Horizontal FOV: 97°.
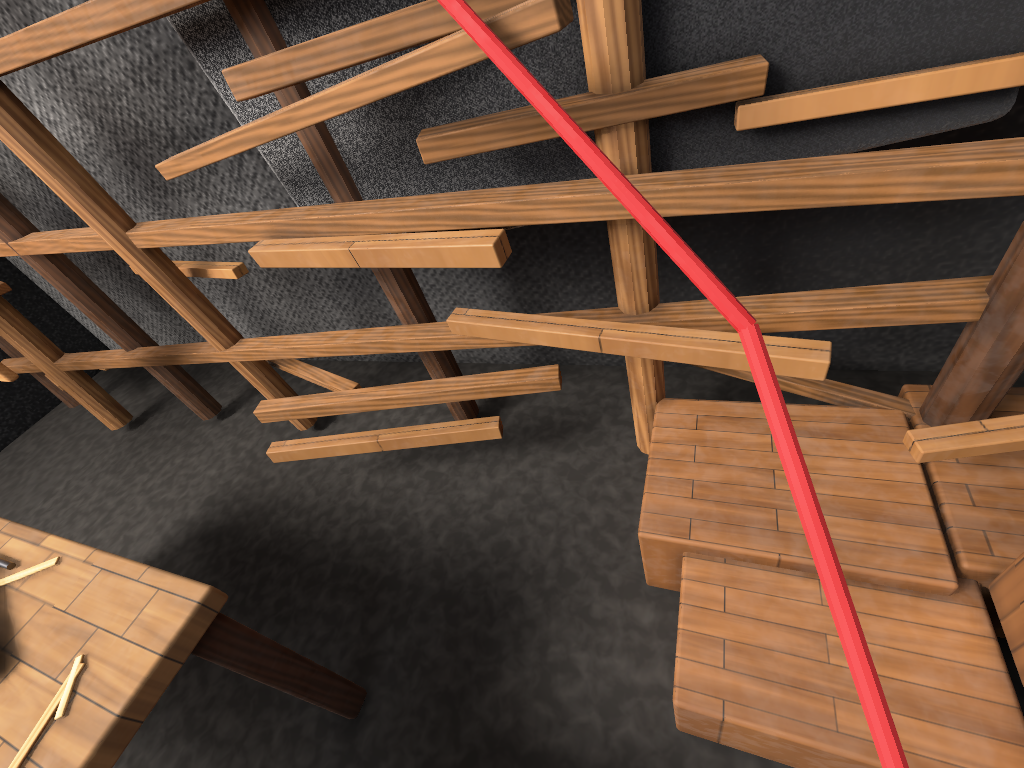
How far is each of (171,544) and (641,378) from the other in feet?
6.117

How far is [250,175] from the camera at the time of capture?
167.3 centimetres

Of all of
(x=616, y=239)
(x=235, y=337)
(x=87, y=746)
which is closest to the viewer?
(x=87, y=746)

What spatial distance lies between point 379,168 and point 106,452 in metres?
2.357

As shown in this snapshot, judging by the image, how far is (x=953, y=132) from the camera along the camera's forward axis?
3.265ft

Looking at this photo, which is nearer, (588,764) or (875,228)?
(588,764)

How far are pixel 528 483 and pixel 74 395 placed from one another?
231.9 centimetres

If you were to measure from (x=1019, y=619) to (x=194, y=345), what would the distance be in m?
2.324

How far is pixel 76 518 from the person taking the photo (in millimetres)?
2039

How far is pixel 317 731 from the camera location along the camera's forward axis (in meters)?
1.164

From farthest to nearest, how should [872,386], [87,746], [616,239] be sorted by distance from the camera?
[872,386] > [616,239] > [87,746]

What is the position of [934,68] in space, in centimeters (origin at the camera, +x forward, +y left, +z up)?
(66.6, -61.6, 46.0)

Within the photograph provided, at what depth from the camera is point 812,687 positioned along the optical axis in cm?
78.2

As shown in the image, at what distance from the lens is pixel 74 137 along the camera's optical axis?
71.05 inches

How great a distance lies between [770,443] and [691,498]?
0.240m

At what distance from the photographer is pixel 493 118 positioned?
80.0 centimetres

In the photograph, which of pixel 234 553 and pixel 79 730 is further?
pixel 234 553

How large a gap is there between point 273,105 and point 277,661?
1.206 m

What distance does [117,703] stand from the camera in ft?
2.202

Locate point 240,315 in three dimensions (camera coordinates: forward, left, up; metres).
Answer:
(2.354, 1.399, 0.353)

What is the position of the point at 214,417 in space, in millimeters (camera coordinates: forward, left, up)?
(2316, 1508, -170)

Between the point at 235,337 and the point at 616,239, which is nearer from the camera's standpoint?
the point at 616,239

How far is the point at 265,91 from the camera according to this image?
2.724ft
